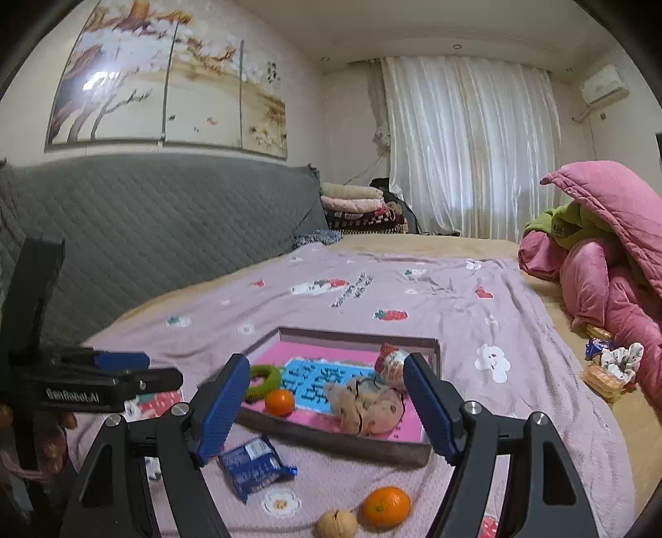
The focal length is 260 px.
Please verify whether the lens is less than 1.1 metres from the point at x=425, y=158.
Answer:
No
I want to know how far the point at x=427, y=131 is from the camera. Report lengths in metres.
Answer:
2.241 metres
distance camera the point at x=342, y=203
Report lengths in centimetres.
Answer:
198.9 centimetres
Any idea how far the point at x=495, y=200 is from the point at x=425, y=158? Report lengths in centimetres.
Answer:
90.7 centimetres
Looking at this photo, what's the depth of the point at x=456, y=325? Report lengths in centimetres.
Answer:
47.6 centimetres
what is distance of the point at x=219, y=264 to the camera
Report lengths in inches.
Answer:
40.4 inches
